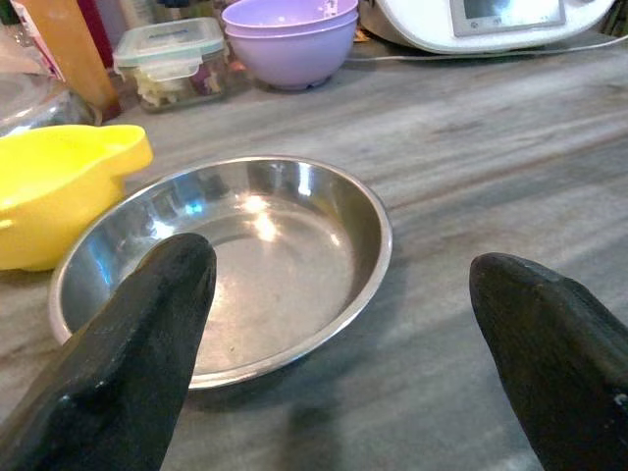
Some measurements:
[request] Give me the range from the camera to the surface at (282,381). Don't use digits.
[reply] Sixteen centimetres
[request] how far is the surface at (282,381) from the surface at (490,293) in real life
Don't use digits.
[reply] Ten centimetres
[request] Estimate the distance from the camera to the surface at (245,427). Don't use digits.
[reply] Fifteen centimetres
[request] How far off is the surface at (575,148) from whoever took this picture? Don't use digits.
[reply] Twenty-eight centimetres
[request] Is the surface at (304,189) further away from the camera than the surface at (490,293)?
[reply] Yes
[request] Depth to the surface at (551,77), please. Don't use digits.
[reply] Thirty-eight centimetres
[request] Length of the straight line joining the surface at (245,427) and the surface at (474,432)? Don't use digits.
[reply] Eight centimetres
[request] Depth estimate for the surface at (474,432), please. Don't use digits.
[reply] Fourteen centimetres
